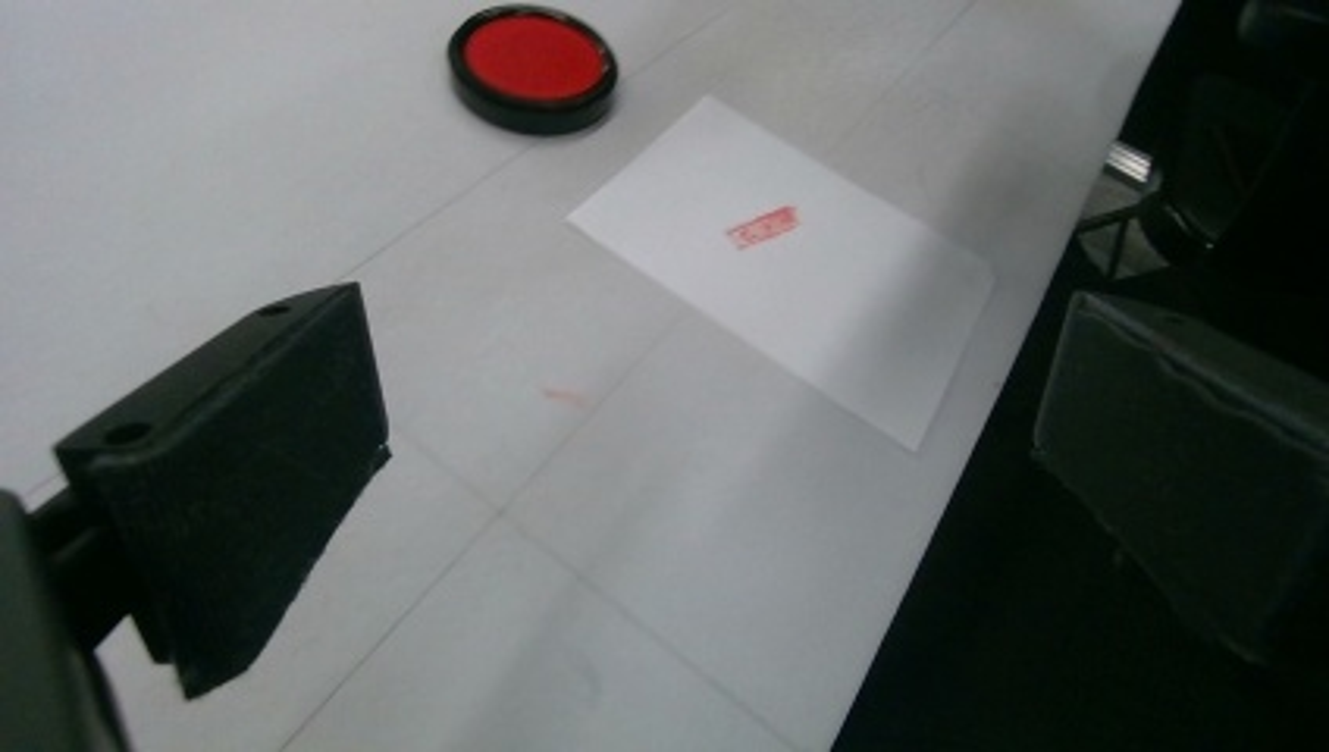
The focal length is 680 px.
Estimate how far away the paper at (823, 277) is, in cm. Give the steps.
True span ≈ 14.8 cm
Endpoints: (634, 161), (957, 360)
Apparent span = √((957 − 634)² + (360 − 161)²) = 379 px
Depth = focal length × true span / apparent span = 680 × 14.8 / 379 = 26.6 cm
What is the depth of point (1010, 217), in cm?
30.4
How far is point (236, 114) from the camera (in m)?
0.248
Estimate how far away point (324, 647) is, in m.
0.164
